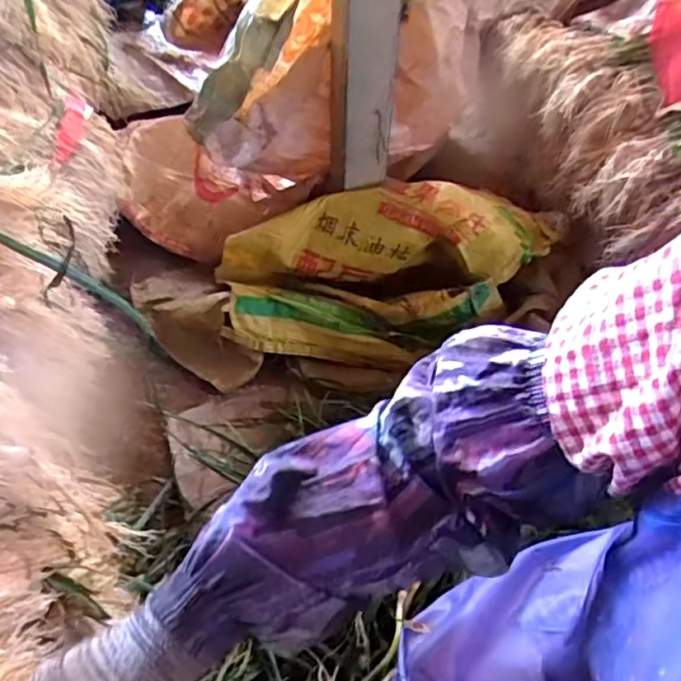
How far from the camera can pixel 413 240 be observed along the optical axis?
1.074 m

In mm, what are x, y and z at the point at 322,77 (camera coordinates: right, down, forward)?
(-29, -431, 1016)

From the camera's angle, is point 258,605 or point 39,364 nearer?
point 258,605

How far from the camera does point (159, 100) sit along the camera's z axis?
1.617m

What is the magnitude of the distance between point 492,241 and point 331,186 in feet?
1.330

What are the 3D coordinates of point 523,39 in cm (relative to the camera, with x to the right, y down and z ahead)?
(44.5, -73.2, 150.7)

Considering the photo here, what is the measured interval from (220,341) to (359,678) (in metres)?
0.573

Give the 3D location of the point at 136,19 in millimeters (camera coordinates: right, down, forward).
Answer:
(-672, -1058, 2044)

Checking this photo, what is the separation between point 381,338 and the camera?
1092 mm

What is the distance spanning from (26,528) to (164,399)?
0.586 meters

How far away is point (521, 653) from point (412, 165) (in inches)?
50.24

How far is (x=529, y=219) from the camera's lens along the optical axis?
1.203 m

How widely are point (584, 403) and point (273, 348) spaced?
80.6 centimetres

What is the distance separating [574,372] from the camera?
298 mm

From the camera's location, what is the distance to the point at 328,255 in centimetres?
109.9

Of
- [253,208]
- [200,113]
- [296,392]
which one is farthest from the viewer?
[253,208]

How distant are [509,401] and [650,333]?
0.293ft

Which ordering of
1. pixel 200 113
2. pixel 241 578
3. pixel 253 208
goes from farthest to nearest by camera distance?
pixel 253 208, pixel 200 113, pixel 241 578

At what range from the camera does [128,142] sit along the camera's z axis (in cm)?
134.7

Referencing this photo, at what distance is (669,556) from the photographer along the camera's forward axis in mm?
282

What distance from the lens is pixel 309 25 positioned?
108.3 centimetres

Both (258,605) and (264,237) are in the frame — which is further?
(264,237)

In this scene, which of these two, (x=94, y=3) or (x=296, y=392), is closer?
(x=296, y=392)
